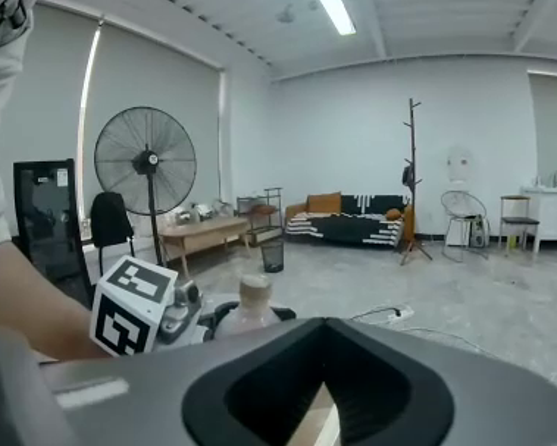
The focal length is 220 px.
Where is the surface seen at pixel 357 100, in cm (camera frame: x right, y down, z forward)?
(114.2, -186.5, 291.9)

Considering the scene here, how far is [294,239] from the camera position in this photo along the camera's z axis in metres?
3.440

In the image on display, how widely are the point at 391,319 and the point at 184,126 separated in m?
2.985

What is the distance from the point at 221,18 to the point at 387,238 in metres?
3.399

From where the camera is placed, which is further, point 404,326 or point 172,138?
point 172,138

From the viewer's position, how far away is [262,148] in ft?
11.661

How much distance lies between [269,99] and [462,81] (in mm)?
3053

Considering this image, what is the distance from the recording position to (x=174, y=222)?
2552 millimetres

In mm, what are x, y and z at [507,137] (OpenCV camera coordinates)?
(3009, -1158, 1873)

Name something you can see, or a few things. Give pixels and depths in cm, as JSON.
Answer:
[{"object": "container", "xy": [252, 294], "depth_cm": 20.9}]

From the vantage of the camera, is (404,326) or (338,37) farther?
(338,37)

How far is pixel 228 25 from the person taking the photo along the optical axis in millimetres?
2299

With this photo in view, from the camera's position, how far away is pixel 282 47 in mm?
2822

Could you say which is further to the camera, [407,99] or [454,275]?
[407,99]

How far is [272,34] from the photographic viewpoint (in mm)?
2498

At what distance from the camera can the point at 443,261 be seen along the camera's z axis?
6.348 feet

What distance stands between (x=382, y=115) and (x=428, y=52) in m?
1.157

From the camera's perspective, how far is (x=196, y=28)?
7.156ft
